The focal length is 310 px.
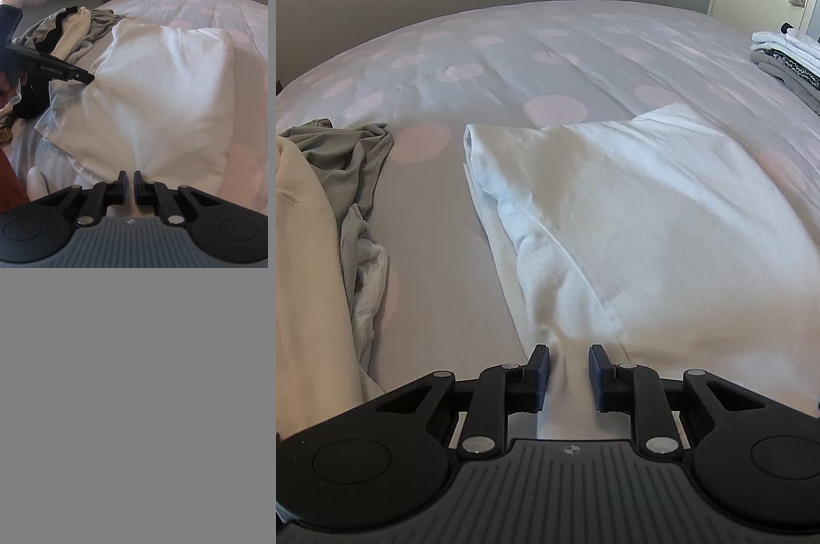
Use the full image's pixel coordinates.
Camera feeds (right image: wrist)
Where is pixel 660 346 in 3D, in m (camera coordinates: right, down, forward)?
(0.060, 0.040, 0.158)

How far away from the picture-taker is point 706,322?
163 millimetres

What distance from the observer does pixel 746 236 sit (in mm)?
186

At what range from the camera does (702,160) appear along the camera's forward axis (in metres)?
0.219

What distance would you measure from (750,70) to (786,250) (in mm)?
559

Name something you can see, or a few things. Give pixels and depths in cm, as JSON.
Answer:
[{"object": "spotted bedcover", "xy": [494, 75], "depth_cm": 36.3}, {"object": "white garment", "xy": [654, 235], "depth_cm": 18.7}, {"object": "bed", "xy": [553, 63], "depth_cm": 38.7}]

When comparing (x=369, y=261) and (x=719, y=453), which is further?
(x=369, y=261)

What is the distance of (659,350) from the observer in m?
0.157

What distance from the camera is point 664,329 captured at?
0.162m

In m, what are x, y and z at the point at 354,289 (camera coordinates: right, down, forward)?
(-0.128, 0.010, 0.180)

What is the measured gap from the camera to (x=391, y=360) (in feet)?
0.572

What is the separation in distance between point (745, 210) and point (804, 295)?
7.7cm

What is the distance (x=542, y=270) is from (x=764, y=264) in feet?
0.485

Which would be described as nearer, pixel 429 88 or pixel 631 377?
pixel 631 377

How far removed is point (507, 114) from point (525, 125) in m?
0.032

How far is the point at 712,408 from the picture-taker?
0.067 m

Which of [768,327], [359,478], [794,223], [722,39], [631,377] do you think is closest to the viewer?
[359,478]

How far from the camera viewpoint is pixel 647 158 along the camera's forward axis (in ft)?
0.718
